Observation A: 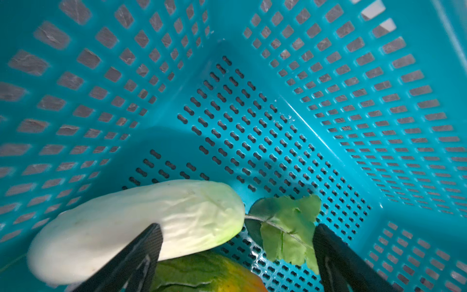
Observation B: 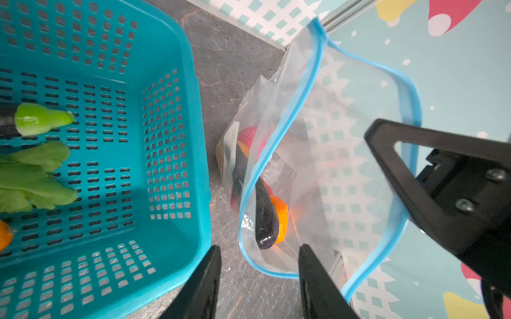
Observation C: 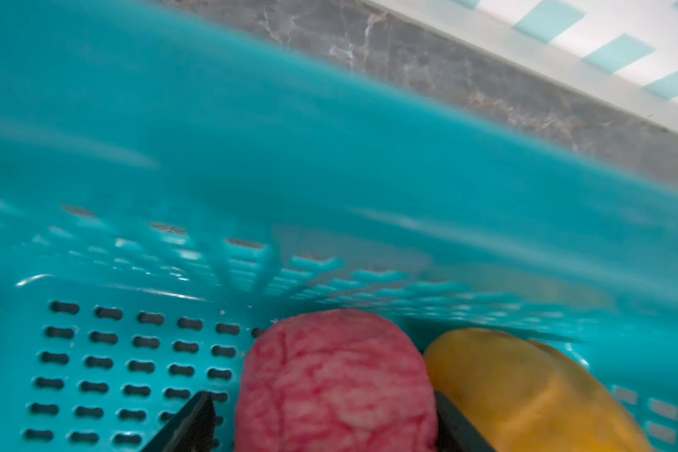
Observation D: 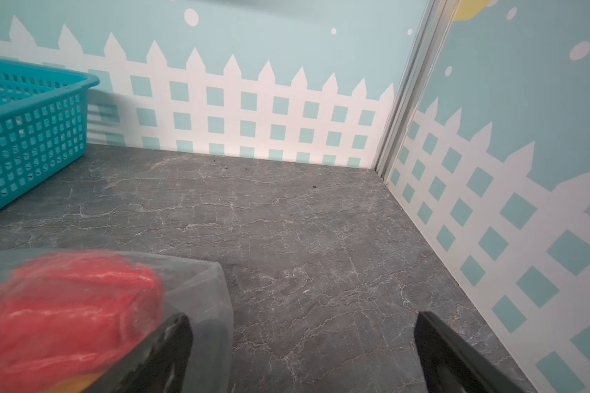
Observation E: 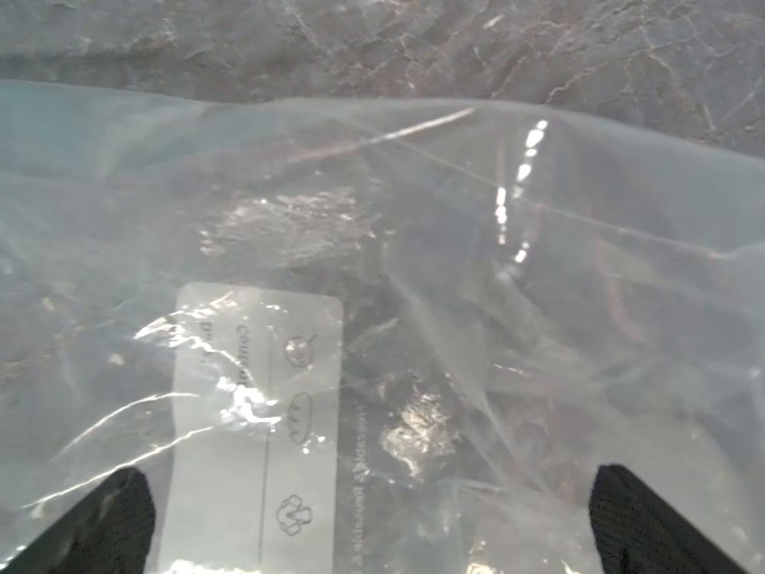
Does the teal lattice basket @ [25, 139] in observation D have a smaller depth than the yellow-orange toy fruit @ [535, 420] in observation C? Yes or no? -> no
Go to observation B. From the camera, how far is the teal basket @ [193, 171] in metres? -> 0.193 meters
